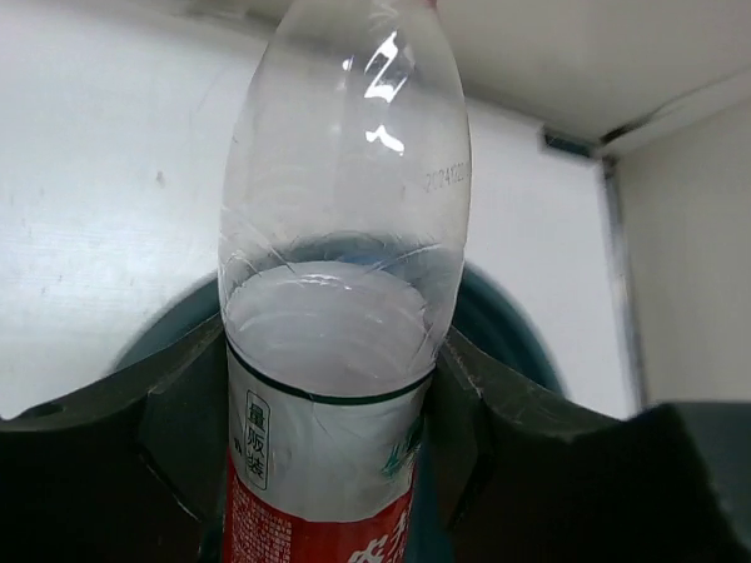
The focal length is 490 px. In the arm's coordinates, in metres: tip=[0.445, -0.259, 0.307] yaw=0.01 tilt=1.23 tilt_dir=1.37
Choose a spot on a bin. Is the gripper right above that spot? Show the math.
Bin: at (513, 330)
Spot straight below the gripper: (164, 378)
Error right in the image ~ 0.110 m
Error up in the image ~ 0.010 m
Image right, in the arm's axes = (cos(yaw), sin(yaw)) = (cos(0.01), sin(0.01)) = (1.000, 0.010)
Image up, in the arm's axes = (-sin(yaw), cos(yaw)) = (-0.010, 1.000)
Move = error right * image right + error up * image up = 0.110 * (1.000, 0.010) + 0.010 * (-0.010, 1.000) = (0.110, 0.011) m
Target = tip + move = (0.445, -0.259) + (0.110, 0.011) = (0.555, -0.248) m
Distance to move = sqrt(0.110**2 + 0.011**2) = 0.111 m
Lined up (within 0.02 m)? 0.111 >= 0.02, so no
